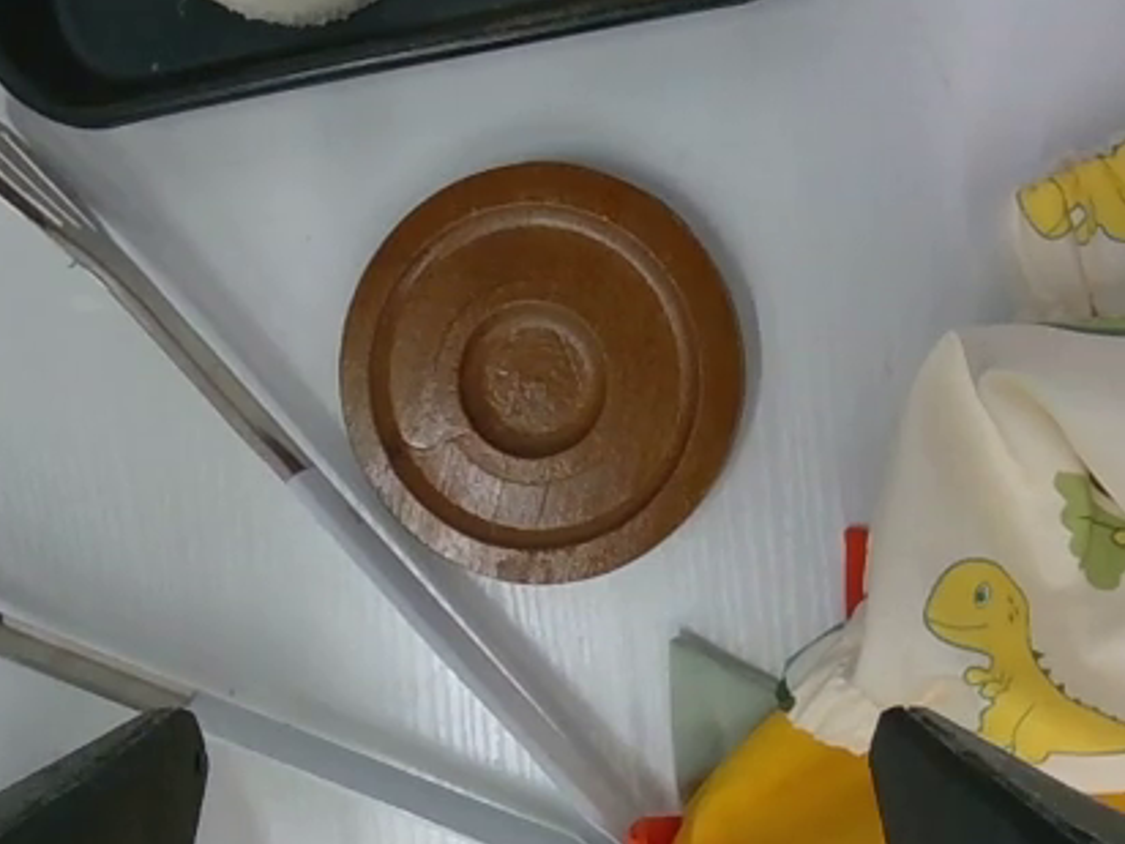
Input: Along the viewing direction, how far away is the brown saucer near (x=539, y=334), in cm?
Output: about 31.2 centimetres
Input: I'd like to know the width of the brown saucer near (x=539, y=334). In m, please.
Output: about 0.108 metres
